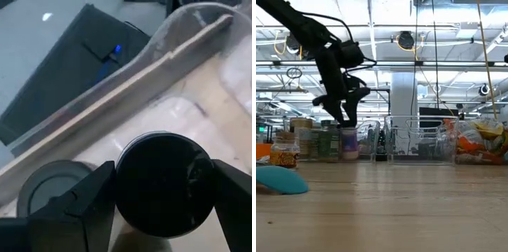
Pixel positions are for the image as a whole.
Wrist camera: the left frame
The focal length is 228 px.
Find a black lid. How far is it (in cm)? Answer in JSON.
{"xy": [164, 183], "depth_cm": 9.3}
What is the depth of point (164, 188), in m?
0.093
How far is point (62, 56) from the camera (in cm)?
63.1
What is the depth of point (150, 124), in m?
0.220
